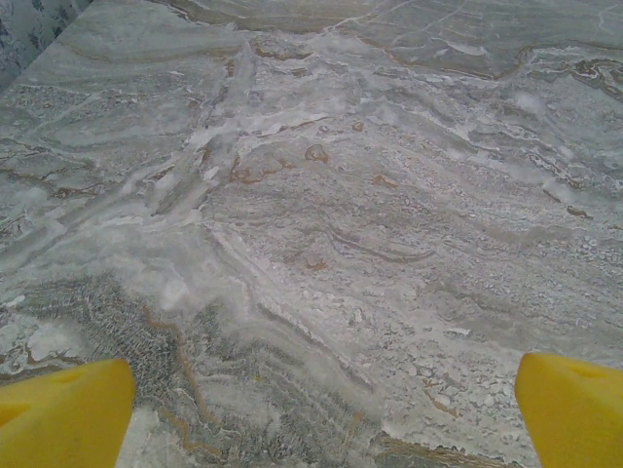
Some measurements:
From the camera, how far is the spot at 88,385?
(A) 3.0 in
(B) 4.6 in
(A)
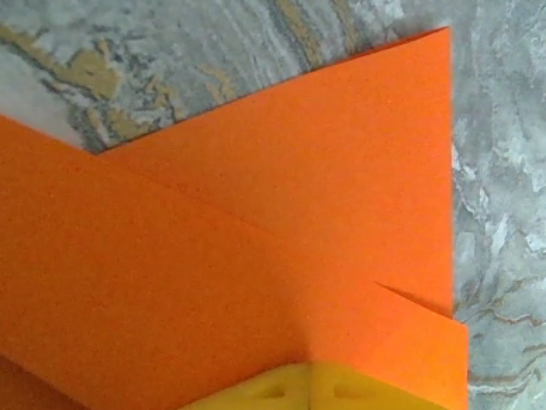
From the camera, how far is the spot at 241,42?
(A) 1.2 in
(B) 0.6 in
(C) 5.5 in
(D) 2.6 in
(D)
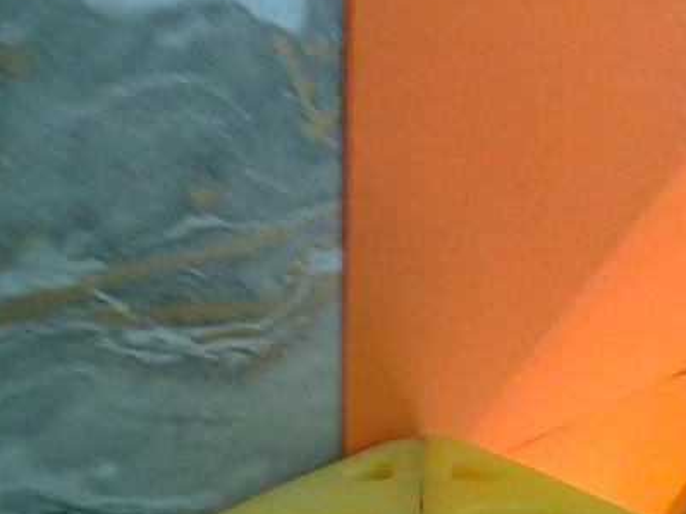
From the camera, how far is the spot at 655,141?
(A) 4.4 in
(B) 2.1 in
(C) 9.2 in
(A)
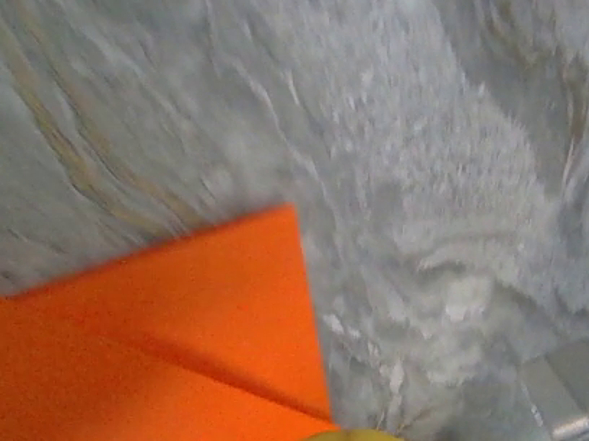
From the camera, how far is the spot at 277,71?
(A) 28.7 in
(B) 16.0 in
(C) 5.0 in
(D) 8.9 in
(C)
